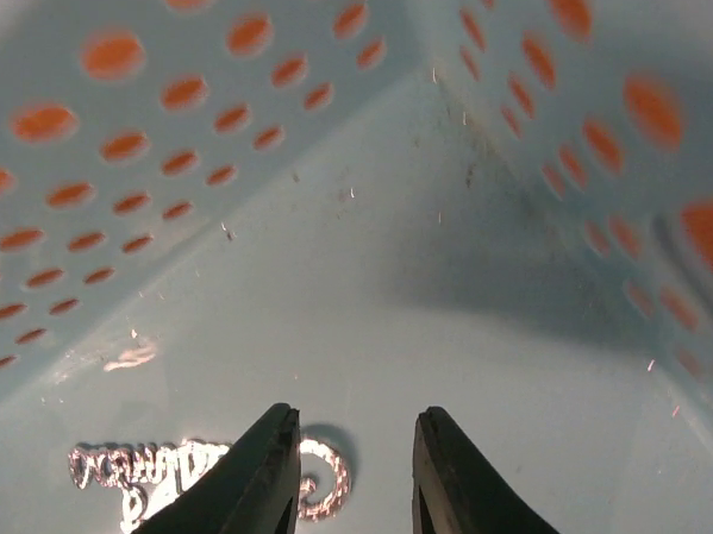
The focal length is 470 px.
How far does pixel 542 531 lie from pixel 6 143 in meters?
0.089

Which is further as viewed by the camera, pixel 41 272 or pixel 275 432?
pixel 41 272

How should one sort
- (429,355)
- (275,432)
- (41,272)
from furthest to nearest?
(429,355) > (41,272) > (275,432)

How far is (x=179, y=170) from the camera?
0.330 feet

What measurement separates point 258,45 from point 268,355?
0.086m

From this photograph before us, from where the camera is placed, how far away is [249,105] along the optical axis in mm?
94

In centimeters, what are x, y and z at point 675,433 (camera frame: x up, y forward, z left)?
(-4.1, 11.3, -7.8)

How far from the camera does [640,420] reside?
0.376 ft

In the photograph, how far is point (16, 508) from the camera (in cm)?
16.7

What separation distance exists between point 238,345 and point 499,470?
8.1 cm

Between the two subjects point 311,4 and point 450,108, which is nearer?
point 311,4

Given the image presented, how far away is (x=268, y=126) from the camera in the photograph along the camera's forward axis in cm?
10.5

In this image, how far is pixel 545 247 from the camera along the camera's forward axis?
0.381 ft

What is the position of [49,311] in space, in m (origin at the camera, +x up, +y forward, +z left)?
(-0.012, 0.124, 0.083)

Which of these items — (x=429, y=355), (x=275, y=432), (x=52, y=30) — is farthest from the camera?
(x=429, y=355)

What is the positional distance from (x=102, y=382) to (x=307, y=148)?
0.338 ft

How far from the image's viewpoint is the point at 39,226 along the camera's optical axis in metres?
0.090

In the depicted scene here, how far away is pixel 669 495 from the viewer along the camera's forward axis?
115 mm

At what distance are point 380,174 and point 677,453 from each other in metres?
0.102

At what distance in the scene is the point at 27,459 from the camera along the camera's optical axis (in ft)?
0.537

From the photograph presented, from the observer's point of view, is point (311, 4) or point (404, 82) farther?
point (404, 82)

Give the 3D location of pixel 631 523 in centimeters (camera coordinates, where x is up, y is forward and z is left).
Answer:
(-6.5, 11.7, -7.0)

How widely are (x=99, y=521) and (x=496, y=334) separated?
0.484 ft
